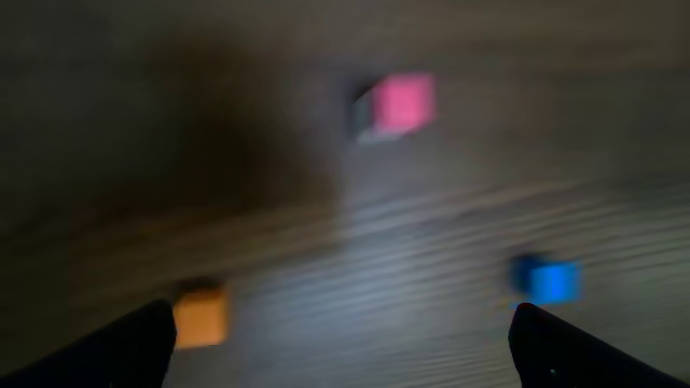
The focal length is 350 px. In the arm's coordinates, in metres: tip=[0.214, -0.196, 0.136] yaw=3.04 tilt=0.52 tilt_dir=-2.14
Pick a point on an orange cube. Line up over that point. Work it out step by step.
Orange cube: at (202, 316)
Spot straight below the gripper: (298, 244)
Offset right in the picture ≈ -0.057 m
Offset up in the picture ≈ -0.037 m
Picture right, in the arm's axes = (cos(yaw), sin(yaw)) = (cos(3.04), sin(3.04)) = (-0.995, 0.101)
Picture up, in the arm's axes = (-sin(yaw), cos(yaw)) = (-0.101, -0.995)
Move = offset right * picture right + offset up * picture up = -0.057 * (-0.995, 0.101) + (-0.037) * (-0.101, -0.995) = (0.060, 0.031) m
Target = tip + move = (0.214, -0.196) + (0.060, 0.031) = (0.274, -0.165) m
Distance to move = sqrt(0.060^2 + 0.031^2) = 0.068 m
Already lined up (within 0.02 m)? 0.068 >= 0.02, so no
